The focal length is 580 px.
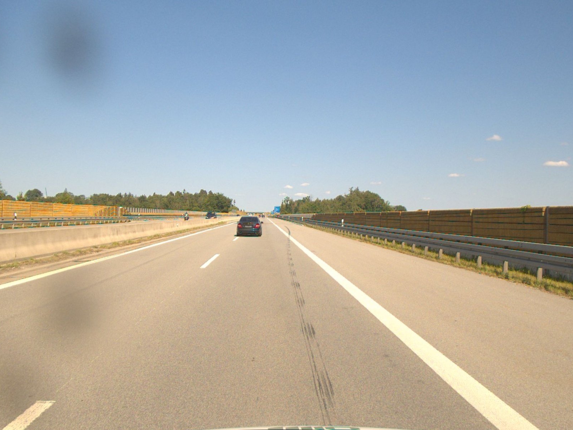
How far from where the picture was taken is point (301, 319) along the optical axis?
866 cm

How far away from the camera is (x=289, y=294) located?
1133 cm

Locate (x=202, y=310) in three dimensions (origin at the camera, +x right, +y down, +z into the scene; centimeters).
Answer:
(-134, 145, 920)

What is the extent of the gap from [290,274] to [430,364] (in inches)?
360

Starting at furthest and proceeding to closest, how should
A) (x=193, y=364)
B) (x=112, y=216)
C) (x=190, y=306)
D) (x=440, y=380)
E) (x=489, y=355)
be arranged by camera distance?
(x=112, y=216)
(x=190, y=306)
(x=489, y=355)
(x=193, y=364)
(x=440, y=380)

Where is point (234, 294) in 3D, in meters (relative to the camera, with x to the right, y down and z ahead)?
(-0.99, 1.45, 11.05)

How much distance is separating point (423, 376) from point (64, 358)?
373 cm

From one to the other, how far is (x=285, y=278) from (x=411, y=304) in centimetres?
465

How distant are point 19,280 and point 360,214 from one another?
38.4 m

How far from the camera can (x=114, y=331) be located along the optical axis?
24.7 feet

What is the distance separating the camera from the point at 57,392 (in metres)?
4.97

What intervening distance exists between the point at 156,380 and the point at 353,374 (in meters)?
1.89

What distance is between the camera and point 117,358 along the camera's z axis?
20.1 feet

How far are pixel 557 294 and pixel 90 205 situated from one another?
69.3 m

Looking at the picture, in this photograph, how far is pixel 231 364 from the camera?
5906 millimetres

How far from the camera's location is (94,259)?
19.6 m

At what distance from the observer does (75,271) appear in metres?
15.3

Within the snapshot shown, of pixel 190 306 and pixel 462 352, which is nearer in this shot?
pixel 462 352

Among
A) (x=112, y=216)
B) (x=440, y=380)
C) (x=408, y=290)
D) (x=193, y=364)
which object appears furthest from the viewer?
(x=112, y=216)

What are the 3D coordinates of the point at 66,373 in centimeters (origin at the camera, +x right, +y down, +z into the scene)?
(-209, 144, 550)

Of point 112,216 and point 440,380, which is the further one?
point 112,216

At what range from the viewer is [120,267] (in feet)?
53.6

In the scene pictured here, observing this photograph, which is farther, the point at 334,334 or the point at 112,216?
the point at 112,216
